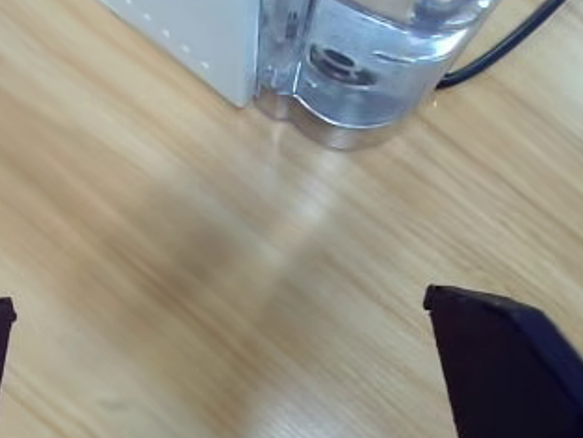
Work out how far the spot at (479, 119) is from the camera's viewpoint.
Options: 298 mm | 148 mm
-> 298 mm
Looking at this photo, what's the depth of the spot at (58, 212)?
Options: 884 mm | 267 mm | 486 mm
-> 267 mm
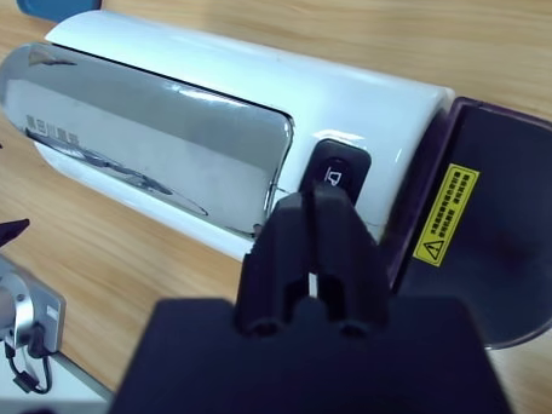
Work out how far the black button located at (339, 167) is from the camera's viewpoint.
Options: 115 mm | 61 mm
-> 115 mm
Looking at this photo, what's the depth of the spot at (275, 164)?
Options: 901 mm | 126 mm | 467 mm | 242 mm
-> 126 mm
